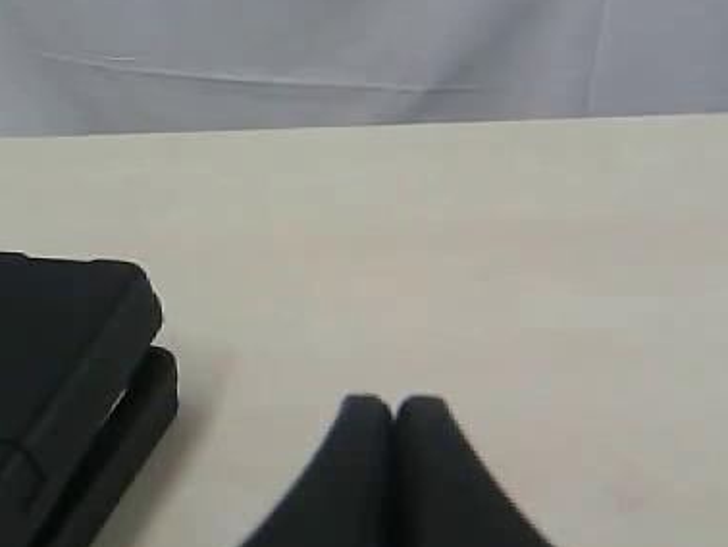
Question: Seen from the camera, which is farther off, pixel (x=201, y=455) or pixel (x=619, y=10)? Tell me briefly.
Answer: I'd go with pixel (x=619, y=10).

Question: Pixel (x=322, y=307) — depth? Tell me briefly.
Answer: It's 49.3 cm away.

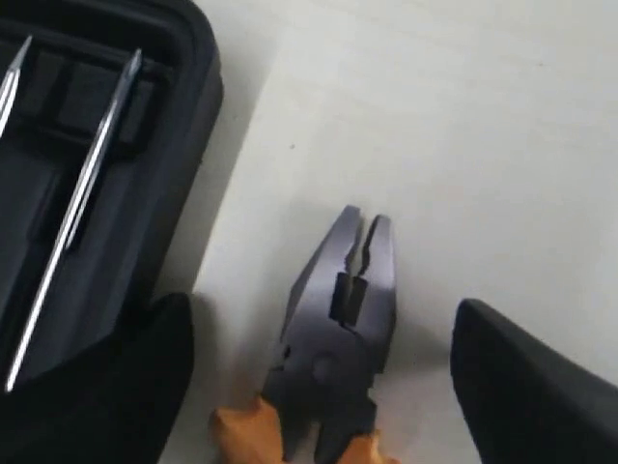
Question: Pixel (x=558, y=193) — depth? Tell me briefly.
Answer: It's 13.6 cm away.

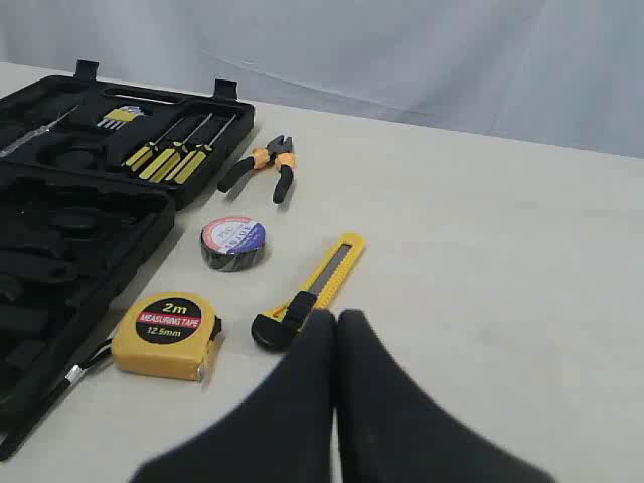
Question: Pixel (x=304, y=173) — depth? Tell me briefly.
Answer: It's 53.4 cm away.

